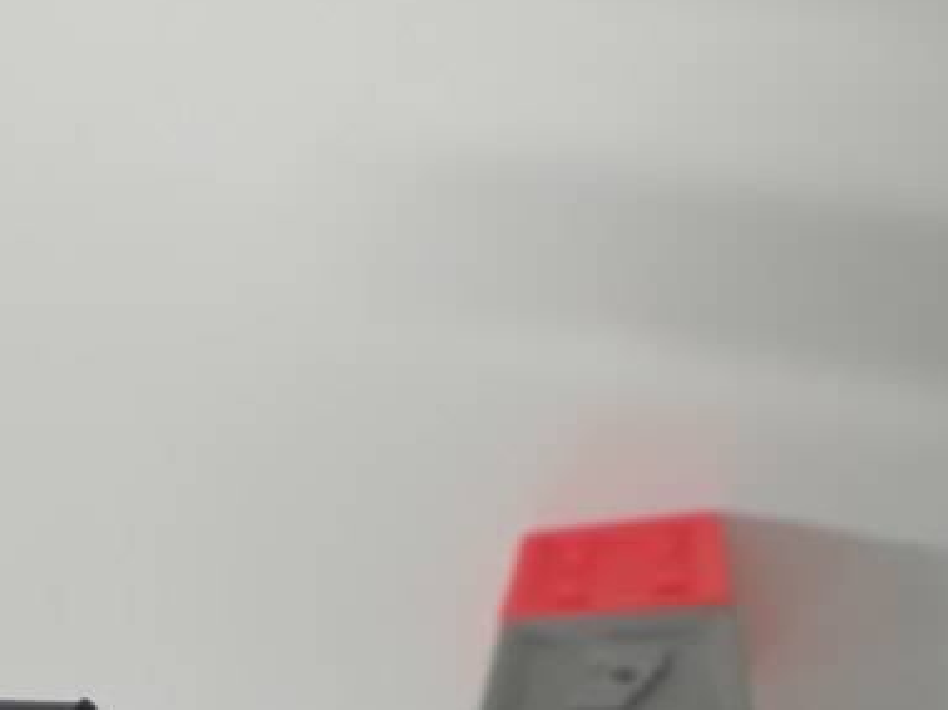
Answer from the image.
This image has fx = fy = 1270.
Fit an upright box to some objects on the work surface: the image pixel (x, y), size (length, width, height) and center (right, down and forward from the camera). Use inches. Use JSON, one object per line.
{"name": "red toy block", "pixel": [678, 560], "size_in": [2.1, 0.3, 1.8], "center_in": [1.4, 2.0, 12.4]}

